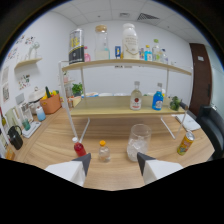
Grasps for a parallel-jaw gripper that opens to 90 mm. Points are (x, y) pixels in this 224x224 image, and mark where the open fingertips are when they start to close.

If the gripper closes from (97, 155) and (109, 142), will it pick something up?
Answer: Yes

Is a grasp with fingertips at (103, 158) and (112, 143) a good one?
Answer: No

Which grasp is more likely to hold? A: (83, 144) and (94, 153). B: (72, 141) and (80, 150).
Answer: B

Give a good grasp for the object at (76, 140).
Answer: [[75, 148], [79, 141]]

